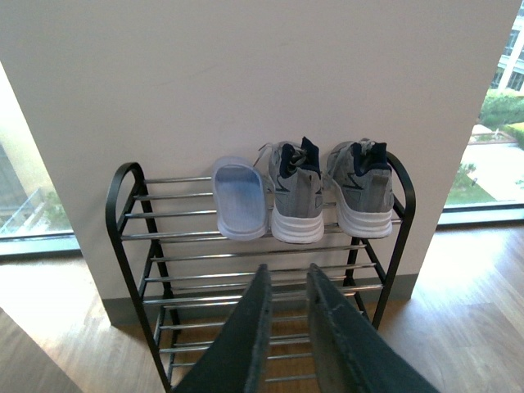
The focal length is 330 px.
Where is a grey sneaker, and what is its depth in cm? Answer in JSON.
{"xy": [359, 171], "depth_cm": 48.7}
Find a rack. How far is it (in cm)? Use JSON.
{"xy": [159, 227], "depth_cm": 74.9}
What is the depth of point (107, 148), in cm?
63.1
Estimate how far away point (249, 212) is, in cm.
53.1
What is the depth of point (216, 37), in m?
0.533
